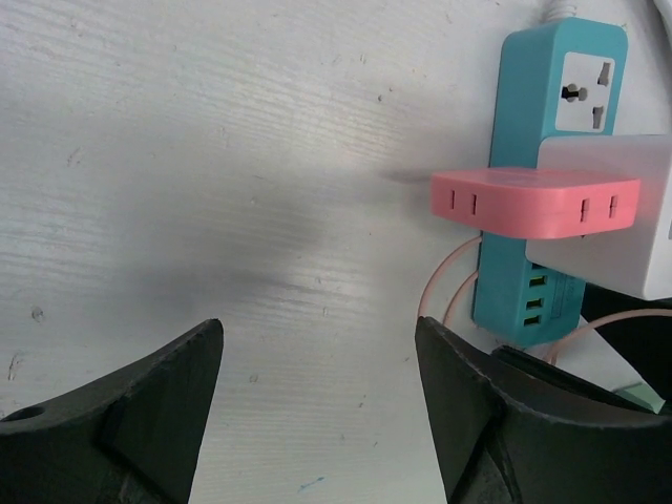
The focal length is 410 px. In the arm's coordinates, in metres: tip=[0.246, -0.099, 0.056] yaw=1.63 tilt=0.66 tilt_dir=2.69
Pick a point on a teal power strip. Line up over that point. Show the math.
Teal power strip: pixel (528, 303)
Where the gripper would land: (287, 282)
Gap right in the image ≈ 0.122 m
Gap up in the image ≈ -0.018 m
Image right, in the arm's axes = (cos(yaw), sin(yaw)) = (cos(1.63), sin(1.63)) = (-0.059, 0.998)
Image up, in the arm's axes = (-sin(yaw), cos(yaw)) = (-0.998, -0.059)
Move = gap right · image right + gap up · image up = 0.122 · (-0.059, 0.998) + (-0.018) · (-0.998, -0.059) = (0.011, 0.123) m
Goal = tip + move = (0.246, -0.099) + (0.011, 0.123) = (0.257, 0.024) m
Distance to move = √(0.011² + 0.123²) = 0.123 m
Lined up before the move (within 0.02 m)? 0.123 ≥ 0.02, so no
